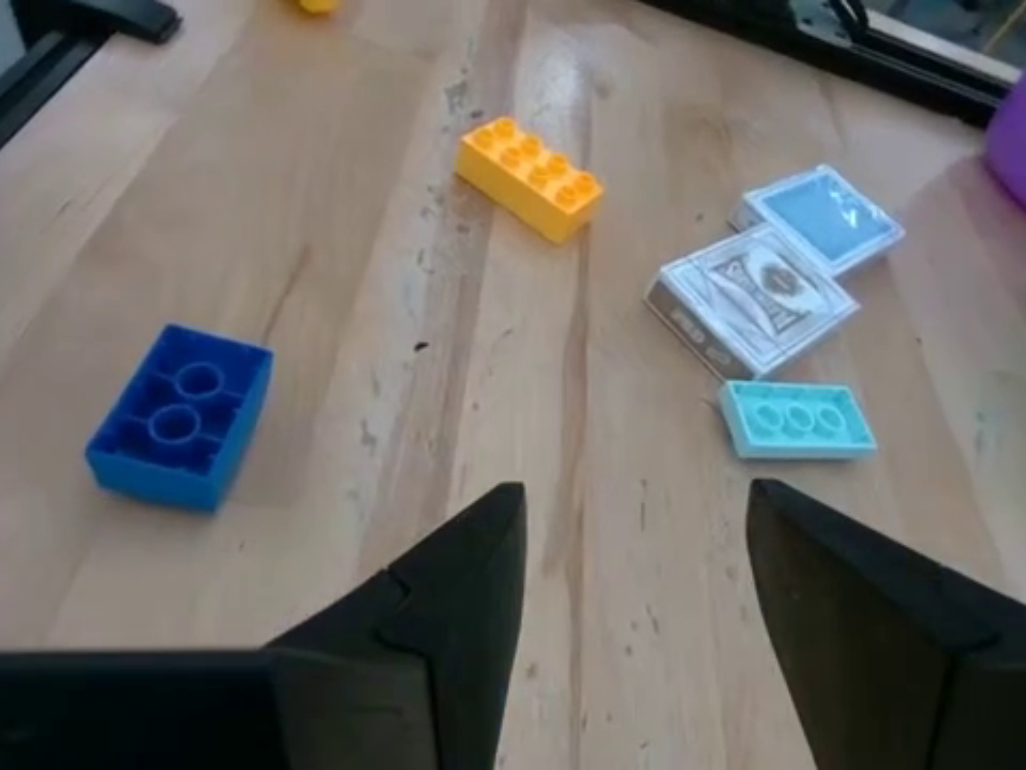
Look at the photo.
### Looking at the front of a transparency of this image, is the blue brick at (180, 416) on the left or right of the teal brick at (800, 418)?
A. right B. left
B. left

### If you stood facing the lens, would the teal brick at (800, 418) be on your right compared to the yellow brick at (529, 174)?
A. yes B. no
B. no

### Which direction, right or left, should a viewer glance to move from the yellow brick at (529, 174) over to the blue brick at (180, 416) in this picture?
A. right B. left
B. left

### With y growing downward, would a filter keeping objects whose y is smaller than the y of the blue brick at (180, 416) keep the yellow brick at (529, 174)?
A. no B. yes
B. yes

